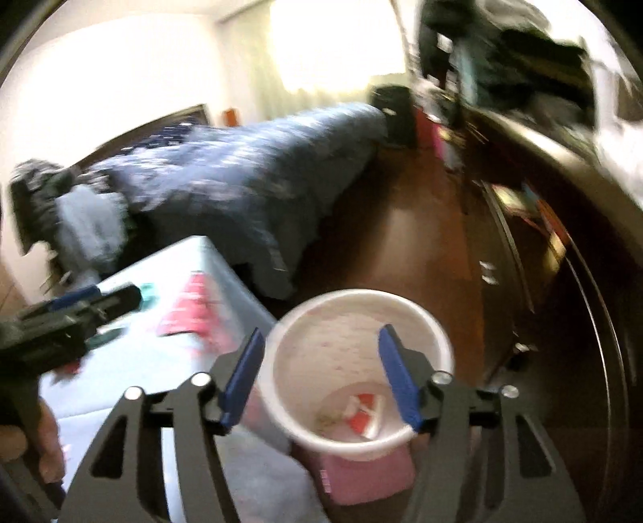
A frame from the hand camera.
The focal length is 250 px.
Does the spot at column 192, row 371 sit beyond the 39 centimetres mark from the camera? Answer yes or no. no
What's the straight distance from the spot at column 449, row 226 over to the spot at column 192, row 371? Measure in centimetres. about 127.8 centimetres
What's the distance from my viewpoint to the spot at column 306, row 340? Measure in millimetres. about 354 millimetres
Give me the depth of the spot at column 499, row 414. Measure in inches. about 2.0 inches
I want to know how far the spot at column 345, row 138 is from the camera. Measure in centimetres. about 106.4 centimetres
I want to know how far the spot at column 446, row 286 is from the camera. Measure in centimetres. about 85.5 centimetres
